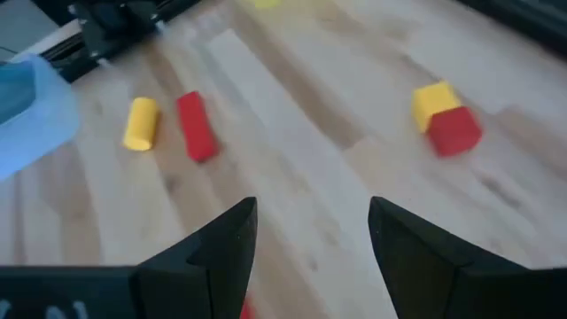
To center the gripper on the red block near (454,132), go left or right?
The answer is right.

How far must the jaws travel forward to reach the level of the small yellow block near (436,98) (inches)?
6.7 in in the pointing direction.

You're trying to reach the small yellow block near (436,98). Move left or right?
Easy: right.

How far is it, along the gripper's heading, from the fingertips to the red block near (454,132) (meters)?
Something like 0.141 m.

